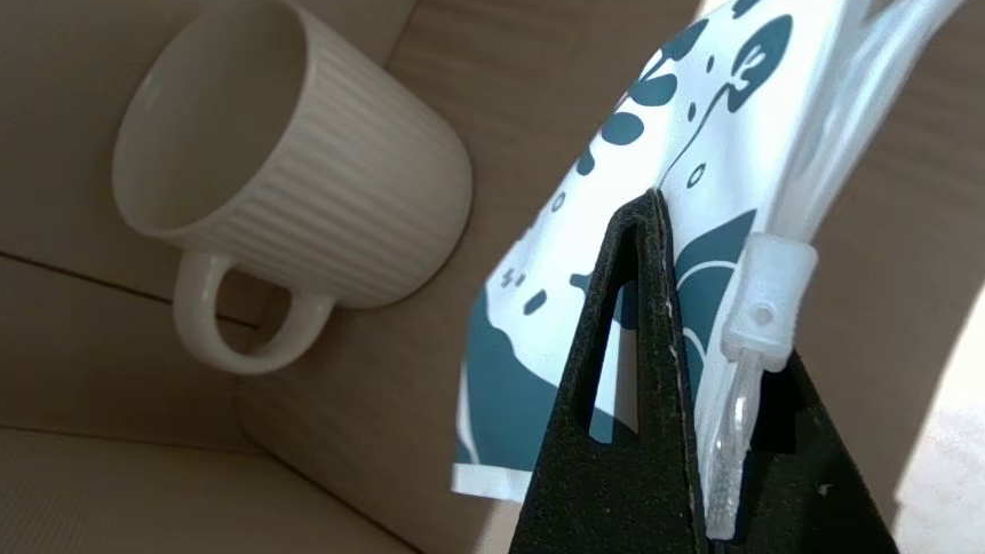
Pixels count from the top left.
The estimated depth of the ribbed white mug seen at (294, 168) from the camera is 22.6 centimeters.
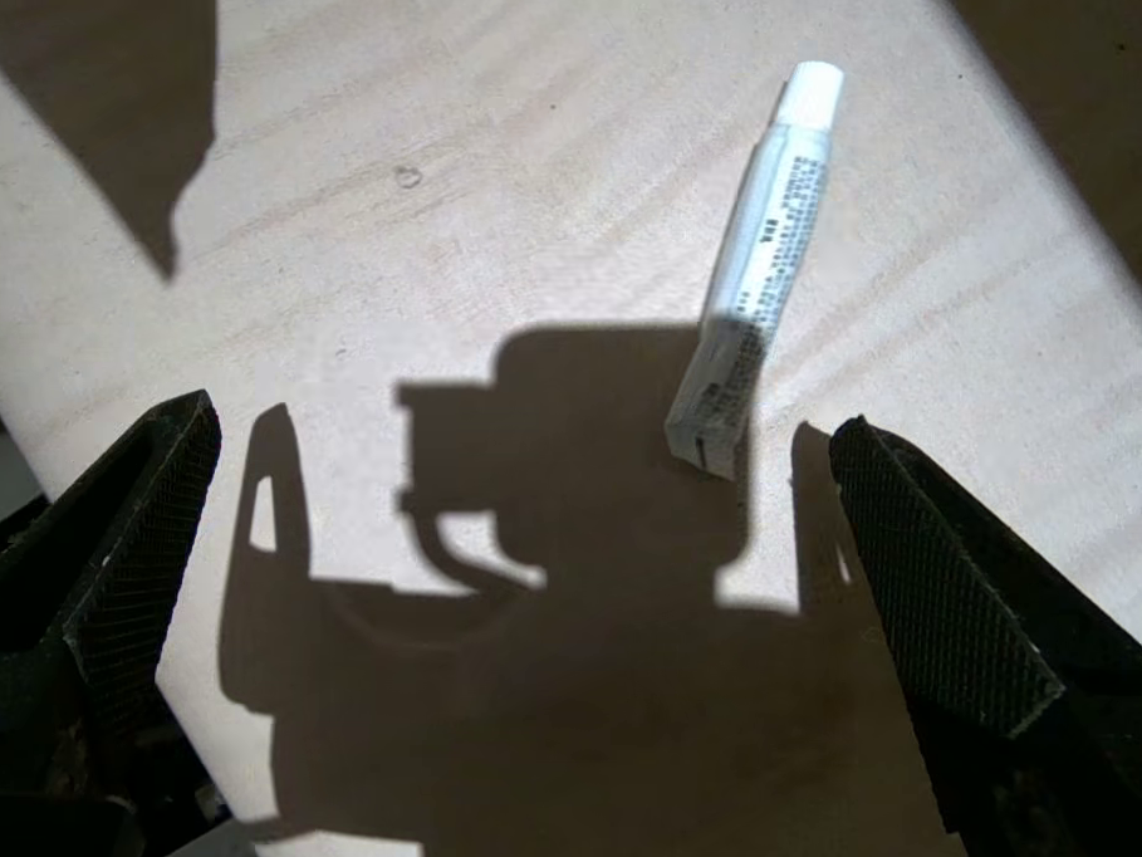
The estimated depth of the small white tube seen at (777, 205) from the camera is 13.9 centimeters.
